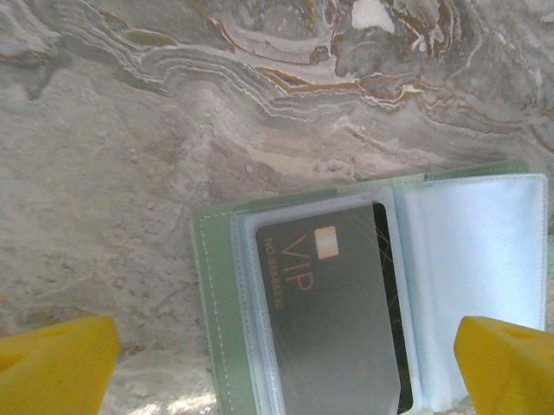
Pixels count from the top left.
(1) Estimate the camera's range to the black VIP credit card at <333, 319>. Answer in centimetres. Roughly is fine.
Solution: 13 cm
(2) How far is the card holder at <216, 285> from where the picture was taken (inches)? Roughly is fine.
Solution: 5 in
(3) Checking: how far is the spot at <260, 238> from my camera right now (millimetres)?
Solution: 121 mm
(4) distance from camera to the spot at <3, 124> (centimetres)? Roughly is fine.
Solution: 10 cm
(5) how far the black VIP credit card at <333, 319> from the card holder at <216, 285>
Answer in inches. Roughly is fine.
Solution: 2 in
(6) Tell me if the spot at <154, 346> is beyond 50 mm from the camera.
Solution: yep
